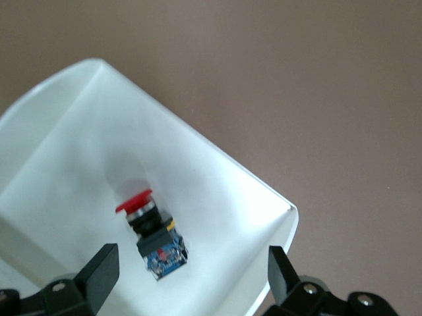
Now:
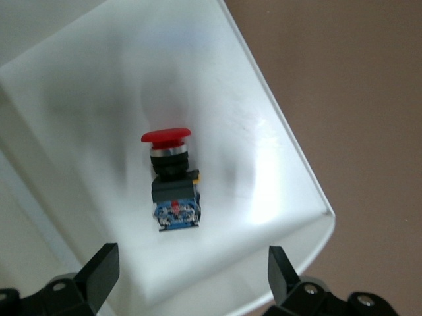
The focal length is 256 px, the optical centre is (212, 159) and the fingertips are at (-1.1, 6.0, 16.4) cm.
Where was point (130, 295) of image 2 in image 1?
out of view
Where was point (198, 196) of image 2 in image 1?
[180, 238]
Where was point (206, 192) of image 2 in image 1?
[187, 232]
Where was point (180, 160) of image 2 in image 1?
[152, 215]
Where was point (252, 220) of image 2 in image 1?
[234, 238]
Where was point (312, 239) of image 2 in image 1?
[286, 235]
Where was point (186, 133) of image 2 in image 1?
[148, 192]
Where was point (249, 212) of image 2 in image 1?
[229, 233]
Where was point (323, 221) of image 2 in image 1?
[290, 216]
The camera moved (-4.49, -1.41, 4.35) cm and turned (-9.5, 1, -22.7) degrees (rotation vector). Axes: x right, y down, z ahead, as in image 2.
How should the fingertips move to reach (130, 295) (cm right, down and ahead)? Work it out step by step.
Same point in image 1: out of view, so can't triangulate
Depth by eye ≈ 24.4 cm
Right of the camera ≈ -7.9 cm
Down from the camera ≈ 13.2 cm
Offset = (right, down, depth) − fingertips = (-7.9, 13.2, 24.4) − (-1.1, 6.0, 16.4) = (-6.8, 7.2, 8.0) cm
Between the fingers? no
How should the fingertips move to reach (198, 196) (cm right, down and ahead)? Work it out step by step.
Same point in image 1: (180, 238)
Lens distortion: small
Corrected for the turn = (180, 238) rotated by (9.5, -1, 22.7) degrees = (158, 176)
Shift in x = 158 − 198 = -40 px
Pixels from centre = 158 − 212 = -54 px
Depth = (focal length × move right − pixels from centre × move ahead) / shift = (256 × (-4.49) − (-54) × 4.35) / (-40) = (-1149.44 − (-234.9)) / (-40) = -914.54 / (-40) = 22.9 cm
Right of the camera = (x − centre x) × depth / focal length = (198 − 212) × 22.9 / 256 = -1.3 cm
Down from the camera = (y − centre y) × depth / focal length = (196 − 159) × 22.9 / 256 = 3.3 cm
Offset = (right, down, depth) − fingertips = (-1.3, 3.3, 22.9) − (-1.1, 6.0, 16.4) = (-0.2, -2.7, 6.5) cm
Between the fingers? no
